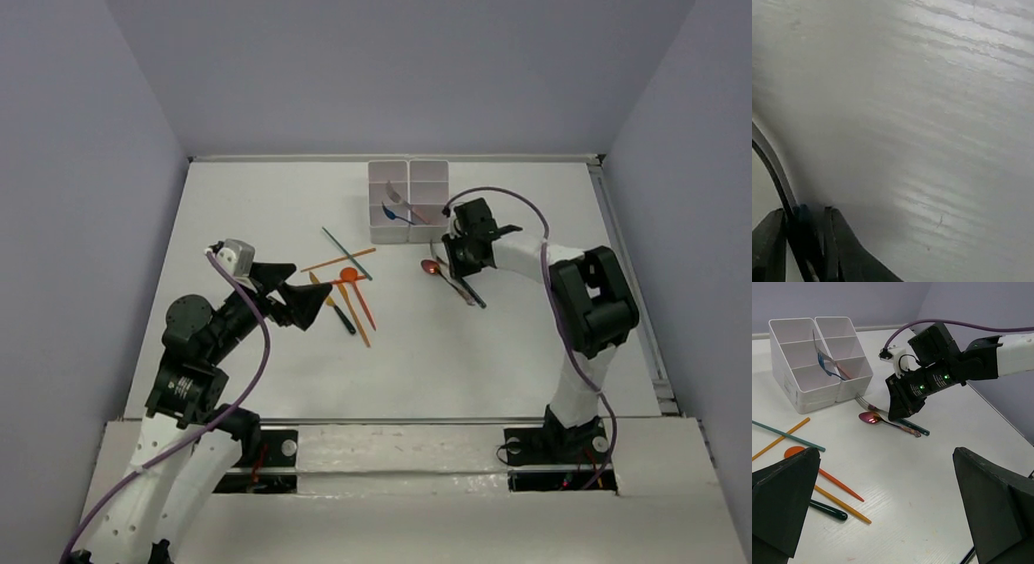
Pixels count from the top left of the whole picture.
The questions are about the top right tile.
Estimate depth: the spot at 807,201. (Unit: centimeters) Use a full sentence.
The spot at 807,201 lies at roughly 15 cm from the camera.
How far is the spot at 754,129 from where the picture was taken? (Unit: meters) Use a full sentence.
The depth of the spot at 754,129 is 0.13 m.
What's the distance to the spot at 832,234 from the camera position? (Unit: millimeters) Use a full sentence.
Along the camera's viewing axis, the spot at 832,234 is 114 mm out.
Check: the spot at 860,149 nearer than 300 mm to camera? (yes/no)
yes
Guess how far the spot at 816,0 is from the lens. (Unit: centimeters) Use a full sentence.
The distance between the lens and the spot at 816,0 is 13 cm.
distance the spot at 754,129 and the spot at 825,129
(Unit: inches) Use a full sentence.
The segment joining the spot at 754,129 and the spot at 825,129 has a length of 1 in.
